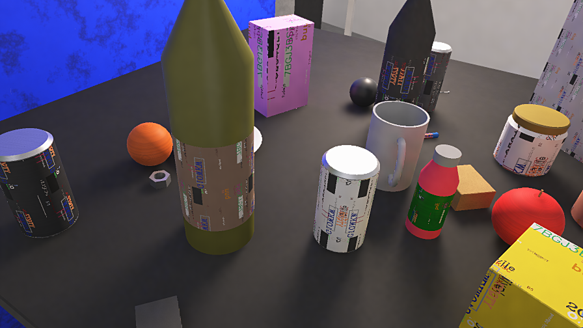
Operator: For my depth test, please say which of the ball @ <363, 92> and the jar @ <531, 140> is the farther object. Answer in a sentence.
Robot: That's the ball.
Operator: Depth check: which is nearer the camera, pixel <200, 172> or the mug @ <395, 139>? Answer in a sentence.
Robot: That's pixel <200, 172>.
Operator: What's the camera's distance to the nut @ <160, 179>, in mm? Tell me briefly.
Robot: Close to 569 millimetres.
Operator: What distance is there between the mug @ <395, 139> and the jar @ <531, 140>, in mm? Tell me briefly.
Robot: About 238 millimetres, straight-line.
Operator: Please estimate how far the ball @ <363, 92> lies from pixel <69, 199>. [mm] Tell me briefly.
Robot: Looks like 547 millimetres.
